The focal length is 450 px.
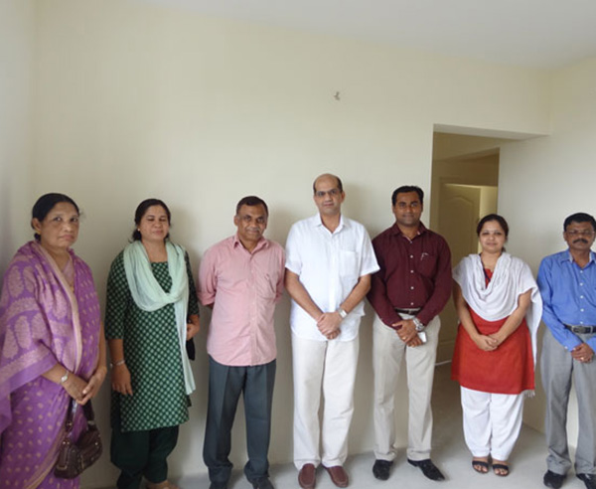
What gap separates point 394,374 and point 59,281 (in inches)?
77.5

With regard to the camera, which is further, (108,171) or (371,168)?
(371,168)

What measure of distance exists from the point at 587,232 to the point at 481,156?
2312 mm

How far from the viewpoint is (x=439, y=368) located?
4.90 metres

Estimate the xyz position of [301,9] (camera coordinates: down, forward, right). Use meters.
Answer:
(-1.32, 2.52, 0.02)

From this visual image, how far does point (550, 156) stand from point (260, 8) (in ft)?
8.15

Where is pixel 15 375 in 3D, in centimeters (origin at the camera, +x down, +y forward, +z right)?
(47, 161, -102)

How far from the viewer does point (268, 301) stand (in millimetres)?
2459

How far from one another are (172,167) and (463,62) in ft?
7.16

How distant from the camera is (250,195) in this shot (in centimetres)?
272

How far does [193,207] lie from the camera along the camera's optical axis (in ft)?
8.61

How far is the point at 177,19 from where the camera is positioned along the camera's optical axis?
8.42ft

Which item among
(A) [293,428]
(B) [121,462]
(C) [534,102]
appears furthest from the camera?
(C) [534,102]

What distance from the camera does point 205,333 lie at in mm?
2680

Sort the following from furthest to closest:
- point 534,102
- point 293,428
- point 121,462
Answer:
point 534,102 > point 293,428 > point 121,462

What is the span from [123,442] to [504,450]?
226 centimetres

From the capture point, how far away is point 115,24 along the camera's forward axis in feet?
8.08

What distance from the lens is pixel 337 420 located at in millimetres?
2639

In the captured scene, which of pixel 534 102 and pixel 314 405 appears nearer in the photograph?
pixel 314 405

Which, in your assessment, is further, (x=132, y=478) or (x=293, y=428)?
(x=293, y=428)

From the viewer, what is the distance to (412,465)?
2852 millimetres

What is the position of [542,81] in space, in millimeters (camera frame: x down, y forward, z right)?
(-1261, 3449, 1890)

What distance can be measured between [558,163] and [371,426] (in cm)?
243
